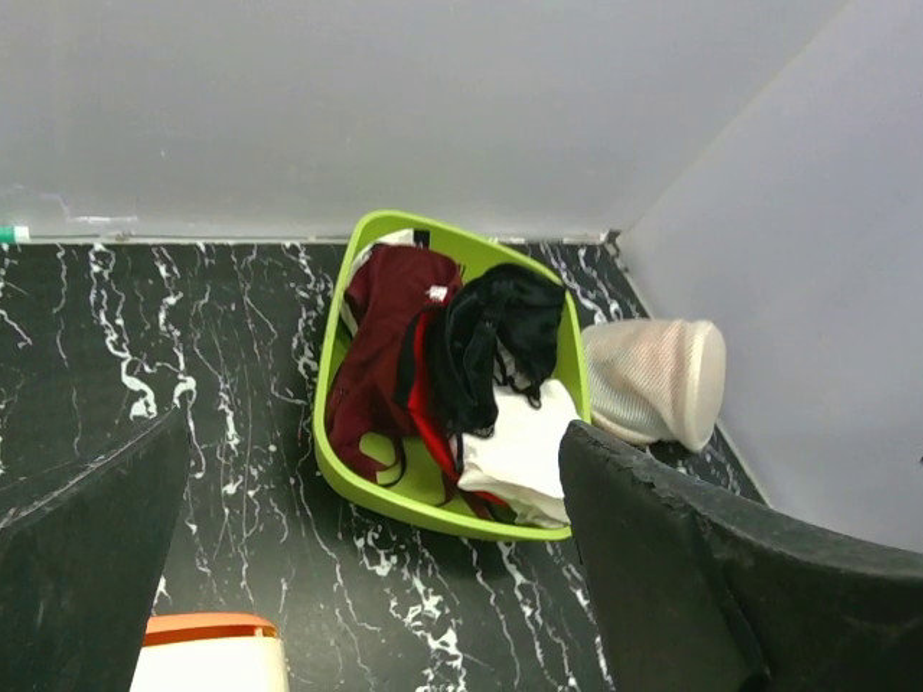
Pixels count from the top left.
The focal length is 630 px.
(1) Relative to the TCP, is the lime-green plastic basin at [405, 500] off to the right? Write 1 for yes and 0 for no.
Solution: 1
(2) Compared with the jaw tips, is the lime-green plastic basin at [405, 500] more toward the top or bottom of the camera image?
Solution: bottom
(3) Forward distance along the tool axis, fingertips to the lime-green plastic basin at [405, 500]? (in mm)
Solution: 151
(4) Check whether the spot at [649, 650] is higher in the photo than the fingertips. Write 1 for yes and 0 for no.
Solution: 0
